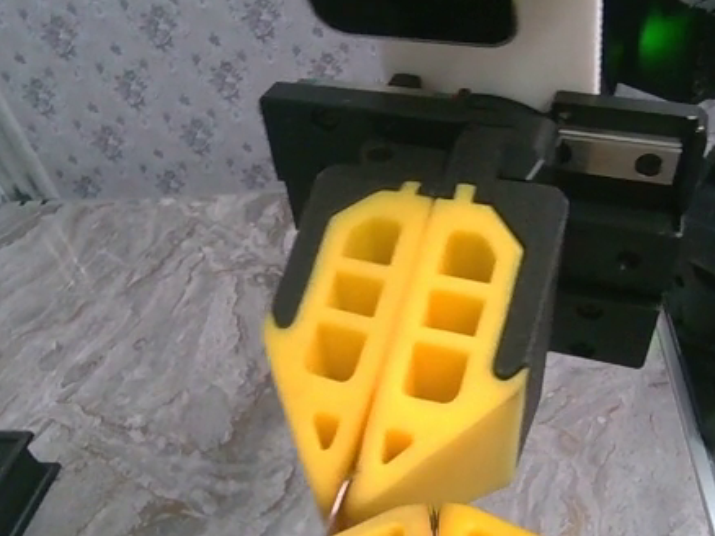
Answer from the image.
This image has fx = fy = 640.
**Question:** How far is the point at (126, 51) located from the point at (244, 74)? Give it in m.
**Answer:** 0.132 m.

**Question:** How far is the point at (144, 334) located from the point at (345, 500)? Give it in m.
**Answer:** 0.516 m.

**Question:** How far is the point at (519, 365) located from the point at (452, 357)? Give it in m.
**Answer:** 0.012 m.

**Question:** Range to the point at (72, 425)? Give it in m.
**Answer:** 0.516 m.

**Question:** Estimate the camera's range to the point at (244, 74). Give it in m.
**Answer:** 0.750 m.

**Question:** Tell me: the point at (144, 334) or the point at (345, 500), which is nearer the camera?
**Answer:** The point at (345, 500).

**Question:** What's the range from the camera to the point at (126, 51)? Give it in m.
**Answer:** 0.755 m.

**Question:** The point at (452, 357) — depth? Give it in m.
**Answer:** 0.113 m.

